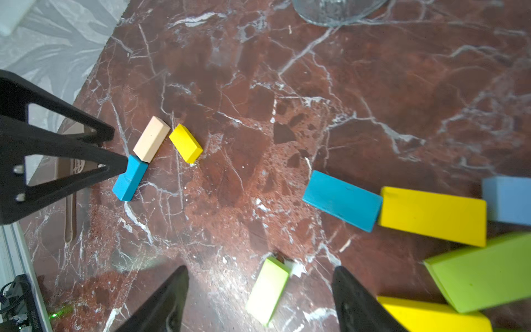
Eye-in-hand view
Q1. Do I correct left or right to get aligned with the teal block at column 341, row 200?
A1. right

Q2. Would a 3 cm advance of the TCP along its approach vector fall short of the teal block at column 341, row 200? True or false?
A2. true

